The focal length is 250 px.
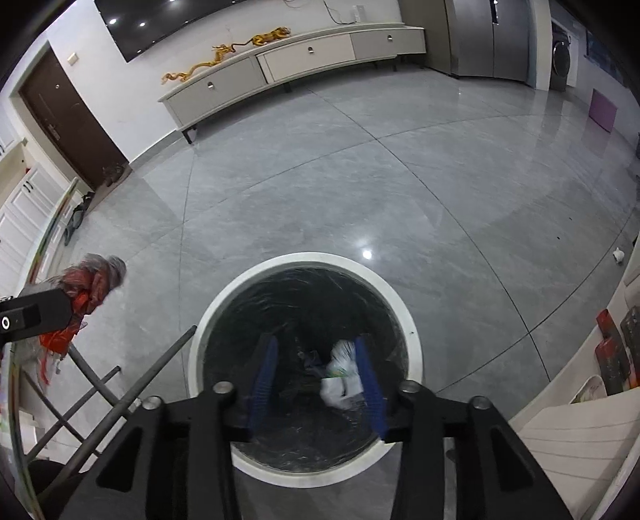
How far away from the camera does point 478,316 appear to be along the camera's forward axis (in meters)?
0.438

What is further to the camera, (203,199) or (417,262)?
(203,199)

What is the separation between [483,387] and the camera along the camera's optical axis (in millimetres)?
368

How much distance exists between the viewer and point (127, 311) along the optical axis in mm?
703

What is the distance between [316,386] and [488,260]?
48.1cm

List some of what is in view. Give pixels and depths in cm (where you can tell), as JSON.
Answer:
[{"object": "wrapper", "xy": [93, 284]}, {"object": "white bag", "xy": [340, 372], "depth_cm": 36.6}, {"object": "bin", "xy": [412, 332], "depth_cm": 21.3}]

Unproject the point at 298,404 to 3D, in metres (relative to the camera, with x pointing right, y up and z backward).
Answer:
(-0.030, -0.210, -0.374)

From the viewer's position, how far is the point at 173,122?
4.362 feet

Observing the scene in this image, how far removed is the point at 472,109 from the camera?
827 millimetres

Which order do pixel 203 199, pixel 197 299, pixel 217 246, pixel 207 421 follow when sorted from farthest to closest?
pixel 203 199, pixel 217 246, pixel 197 299, pixel 207 421

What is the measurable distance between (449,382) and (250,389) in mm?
453

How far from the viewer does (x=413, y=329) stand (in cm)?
21.3

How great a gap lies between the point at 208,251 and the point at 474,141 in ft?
3.463

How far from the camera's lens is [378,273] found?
1.790 feet

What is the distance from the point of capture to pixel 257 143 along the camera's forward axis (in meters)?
1.000

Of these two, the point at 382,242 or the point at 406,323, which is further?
the point at 382,242

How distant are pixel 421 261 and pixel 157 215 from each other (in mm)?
1089

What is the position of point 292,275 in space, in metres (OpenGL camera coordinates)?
(-0.029, 0.004, -0.297)
